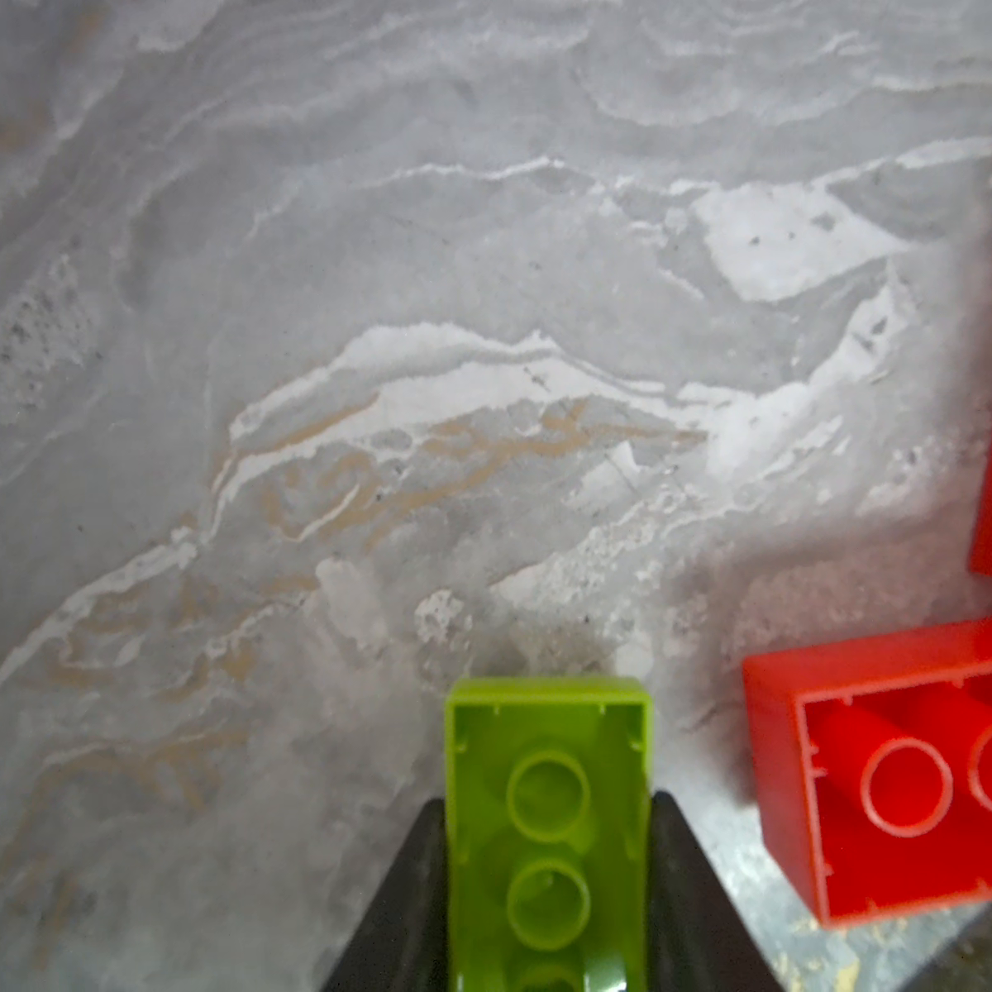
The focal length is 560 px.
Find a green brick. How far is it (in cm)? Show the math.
Pixel: (547, 741)
Opposite edges: (448, 834), (646, 834)
Span in the image = 646 − 448 = 198 px
Real span ≈ 3.1 cm
Depth = focal length × real span ÷ span in the image = 560 × 3.1 ÷ 198 = 8.8 cm
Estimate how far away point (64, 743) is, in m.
0.10
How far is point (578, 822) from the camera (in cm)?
8.3
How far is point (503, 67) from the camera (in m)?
0.10
